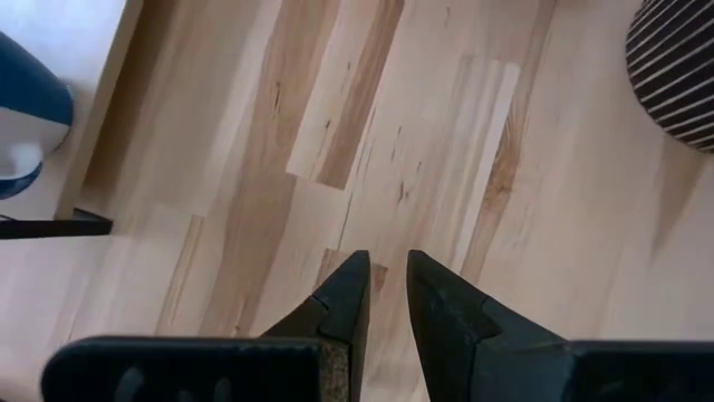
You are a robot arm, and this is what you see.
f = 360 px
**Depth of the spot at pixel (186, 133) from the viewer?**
Approx. 0.263 m.

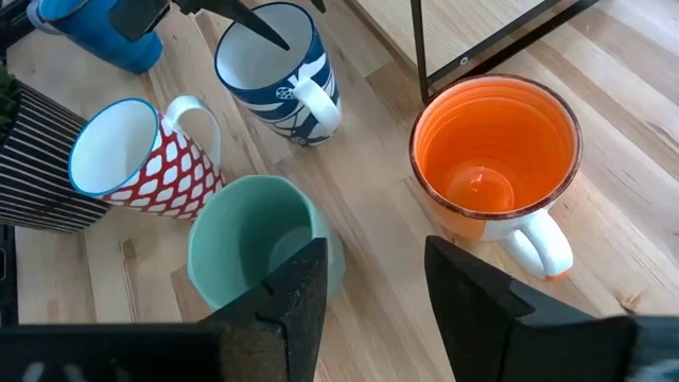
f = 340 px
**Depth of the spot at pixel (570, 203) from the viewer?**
Approx. 0.260 m.

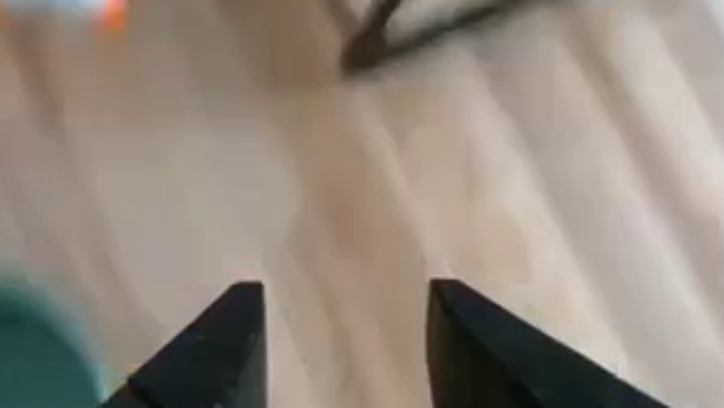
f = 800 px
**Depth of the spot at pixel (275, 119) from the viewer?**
Approx. 0.330 m.

